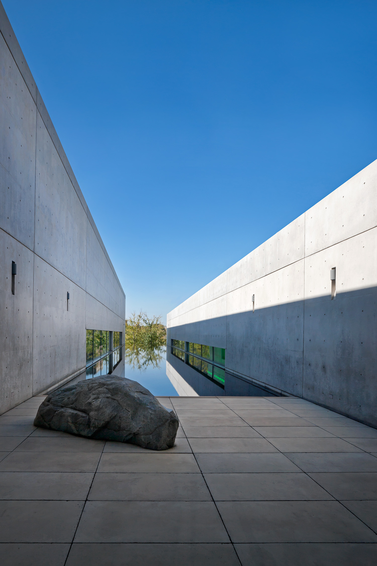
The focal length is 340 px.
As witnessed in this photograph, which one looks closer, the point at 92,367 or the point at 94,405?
the point at 94,405

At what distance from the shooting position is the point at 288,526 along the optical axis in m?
2.35

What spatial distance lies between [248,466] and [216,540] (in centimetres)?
135

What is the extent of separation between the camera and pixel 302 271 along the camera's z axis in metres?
7.88

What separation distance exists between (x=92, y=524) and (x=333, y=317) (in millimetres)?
5477

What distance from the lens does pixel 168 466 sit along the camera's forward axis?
11.1ft

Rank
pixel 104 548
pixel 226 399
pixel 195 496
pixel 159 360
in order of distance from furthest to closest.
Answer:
pixel 159 360 → pixel 226 399 → pixel 195 496 → pixel 104 548

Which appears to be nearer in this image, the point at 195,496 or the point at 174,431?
the point at 195,496

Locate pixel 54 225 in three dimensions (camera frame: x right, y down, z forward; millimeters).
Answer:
(-3182, -1380, 8148)

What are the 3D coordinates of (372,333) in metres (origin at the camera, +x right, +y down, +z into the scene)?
(2.86, 0.78, 5.32)

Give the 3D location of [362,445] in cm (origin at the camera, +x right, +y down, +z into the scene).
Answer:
(216, 202, 426)

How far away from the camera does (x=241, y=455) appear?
3.73 m

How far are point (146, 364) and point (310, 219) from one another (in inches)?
689

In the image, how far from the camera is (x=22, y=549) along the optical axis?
200 cm

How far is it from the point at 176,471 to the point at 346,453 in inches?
80.4

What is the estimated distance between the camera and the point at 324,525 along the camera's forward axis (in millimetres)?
2373

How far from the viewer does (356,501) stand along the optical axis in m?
2.73

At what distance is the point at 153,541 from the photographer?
6.93 feet

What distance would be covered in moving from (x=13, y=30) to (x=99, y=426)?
6.46 meters

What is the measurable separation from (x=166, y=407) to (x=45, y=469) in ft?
10.3

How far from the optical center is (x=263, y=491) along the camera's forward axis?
286cm

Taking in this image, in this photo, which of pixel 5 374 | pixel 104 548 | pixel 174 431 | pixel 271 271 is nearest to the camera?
pixel 104 548

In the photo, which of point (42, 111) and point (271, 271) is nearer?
point (42, 111)
